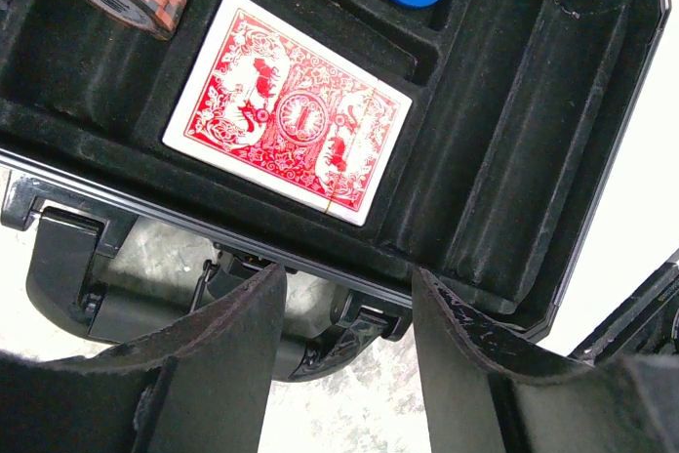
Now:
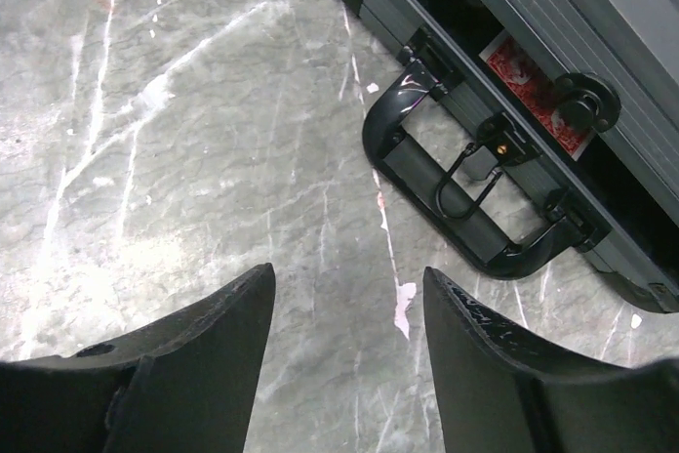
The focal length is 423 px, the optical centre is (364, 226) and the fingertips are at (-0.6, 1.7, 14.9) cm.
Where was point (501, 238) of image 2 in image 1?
[297, 346]
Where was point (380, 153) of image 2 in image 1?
[82, 329]
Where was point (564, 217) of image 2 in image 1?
[358, 317]
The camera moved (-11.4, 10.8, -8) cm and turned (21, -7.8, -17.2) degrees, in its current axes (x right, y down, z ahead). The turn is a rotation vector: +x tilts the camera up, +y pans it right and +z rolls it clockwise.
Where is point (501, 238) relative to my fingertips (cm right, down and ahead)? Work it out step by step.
Same point in image 1: (297, 346)
Lens distortion: small
With the camera's turn undone = (297, 346) rotated by (-21, 7.8, 17.2) degrees = (284, 512)
Parallax in y = 512 − 238 = 274 px
Pixels from centre = 512 − 226 = 286 px
Depth = (focal length × move down − pixels from centre × move ahead) ÷ parallax = (423 × 10.8 − 286 × (-8)) ÷ 274 = (4568.4 − (-2288)) ÷ 274 = 6856.4 ÷ 274 = 25.0 cm
Right of the camera = (x − centre x) × depth ÷ focal length = (501 − 364) × 25.0 ÷ 423 = 8.1 cm
Down from the camera = (y − centre y) × depth ÷ focal length = (238 − 226) × 25.0 ÷ 423 = 0.7 cm
From the fingertips = (right, down, depth) − fingertips = (8.1, 0.7, 25.0) − (-0.6, 1.7, 14.9) = (8.7, -1.0, 10.1) cm
Is that point where the fingertips would close? no
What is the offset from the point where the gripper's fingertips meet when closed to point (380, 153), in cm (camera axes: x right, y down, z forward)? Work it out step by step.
Same point in image 1: (82, 329)
Lens distortion: small
With the camera's turn undone = (82, 329) rotated by (-21, 7.8, 17.2) degrees = (88, 406)
Parallax in x = 88 − 380 = -292 px
Pixels from centre = 88 − 364 = -276 px
Depth = (focal length × move right − pixels from centre × move ahead) ÷ parallax = (423 × (-11.4) − (-276) × (-8)) ÷ (-292) = (-4822.2 − 2208) ÷ (-292) = -7030.2 ÷ (-292) = 24.1 cm
Right of the camera = (x − centre x) × depth ÷ focal length = (380 − 364) × 24.1 ÷ 423 = 0.9 cm
Down from the camera = (y − centre y) × depth ÷ focal length = (153 − 226) × 24.1 ÷ 423 = -4.2 cm
From the fingertips = (right, down, depth) − fingertips = (0.9, -4.2, 24.1) − (-0.6, 1.7, 14.9) = (1.5, -5.9, 9.2) cm
Is that point where the fingertips would close? no
